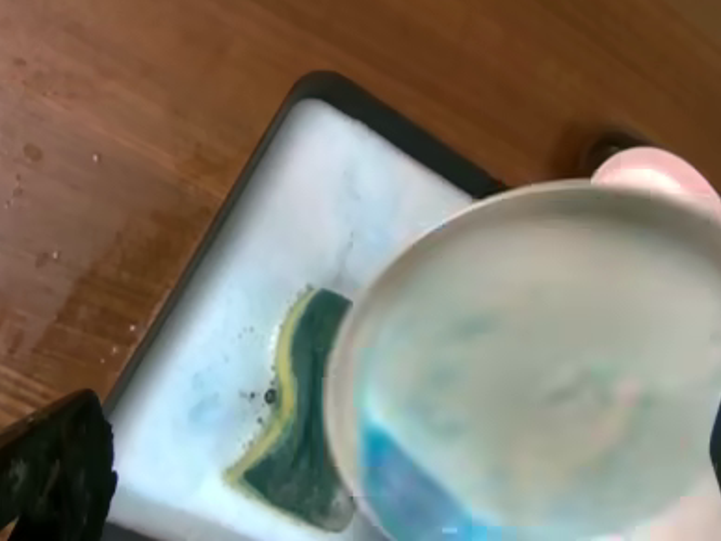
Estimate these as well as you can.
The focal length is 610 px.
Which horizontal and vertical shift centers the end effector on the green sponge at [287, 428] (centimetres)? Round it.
7 left, 19 down

